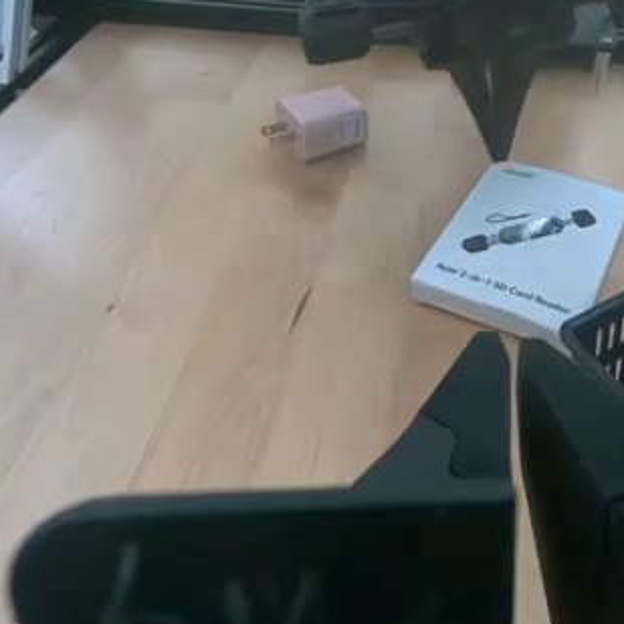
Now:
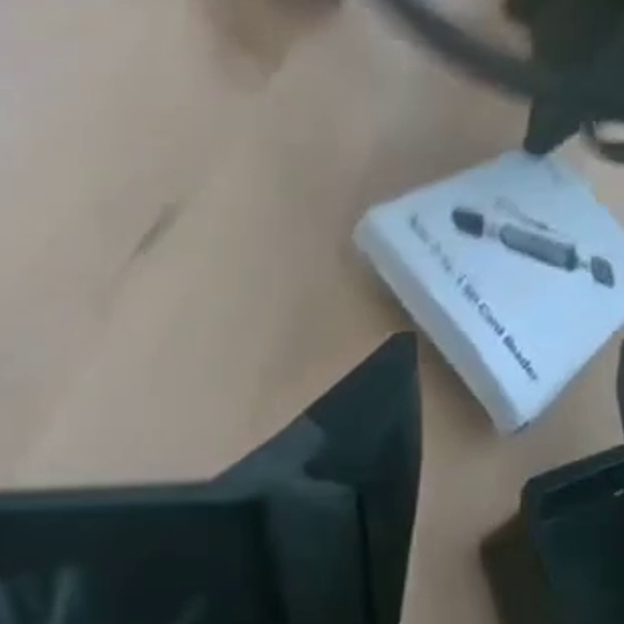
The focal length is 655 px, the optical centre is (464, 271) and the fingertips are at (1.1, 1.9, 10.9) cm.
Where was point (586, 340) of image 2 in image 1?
[594, 267]
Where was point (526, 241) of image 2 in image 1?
[519, 231]
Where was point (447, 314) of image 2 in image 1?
[490, 305]
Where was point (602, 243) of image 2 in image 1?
[575, 200]
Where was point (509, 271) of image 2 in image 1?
[517, 257]
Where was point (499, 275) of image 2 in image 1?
[512, 263]
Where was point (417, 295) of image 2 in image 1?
[466, 306]
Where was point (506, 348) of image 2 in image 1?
[539, 304]
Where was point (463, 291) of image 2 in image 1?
[494, 287]
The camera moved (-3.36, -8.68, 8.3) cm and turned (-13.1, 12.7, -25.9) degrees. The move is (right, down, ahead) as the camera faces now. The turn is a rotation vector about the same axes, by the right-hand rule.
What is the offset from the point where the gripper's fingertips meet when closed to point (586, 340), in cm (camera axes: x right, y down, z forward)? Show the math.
In image 1: (594, 267)
Lens distortion: small
Without the rotation = (594, 267) rotated by (13.1, -12.7, 25.9) degrees = (475, 146)
Shift in y = 146 - 340 = -194 px
Pixels from centre = 146 - 271 = -125 px
Depth = (focal length · move down - pixels from centre · move ahead) / shift = (655 · (-8.68) - (-125) · 8.3) / (-194) = (-5685.4 - (-1037.5)) / (-194) = -4647.9 / (-194) = 24.0 cm
Right of the camera = (x - centre x) · depth / focal length = (586 - 464) · 24.0 / 655 = 4.5 cm
Down from the camera = (y - centre y) · depth / focal length = (340 - 271) · 24.0 / 655 = 2.5 cm
From the fingertips = (right, down, depth) - fingertips = (4.5, 2.5, 24.0) - (1.1, 1.9, 10.9) = (3.4, 0.6, 13.1) cm
Would closing now pinch that exact spot? no
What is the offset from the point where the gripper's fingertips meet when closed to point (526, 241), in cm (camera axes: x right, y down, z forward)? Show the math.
In image 1: (519, 231)
Lens distortion: small
Without the rotation = (519, 231) rotated by (13.1, -12.7, 25.9) degrees = (424, 77)
Shift in y = 77 - 241 = -164 px
Pixels from centre = 77 - 271 = -194 px
Depth = (focal length · move down - pixels from centre · move ahead) / shift = (655 · (-8.68) - (-194) · 8.3) / (-164) = (-5685.4 - (-1610.2)) / (-164) = -4075.2 / (-164) = 24.8 cm
Right of the camera = (x - centre x) · depth / focal length = (526 - 464) · 24.8 / 655 = 2.3 cm
Down from the camera = (y - centre y) · depth / focal length = (241 - 271) · 24.8 / 655 = -1.1 cm
From the fingertips = (right, down, depth) - fingertips = (2.3, -1.1, 24.8) - (1.1, 1.9, 10.9) = (1.2, -3.0, 13.9) cm
Would closing now pinch that exact spot? no
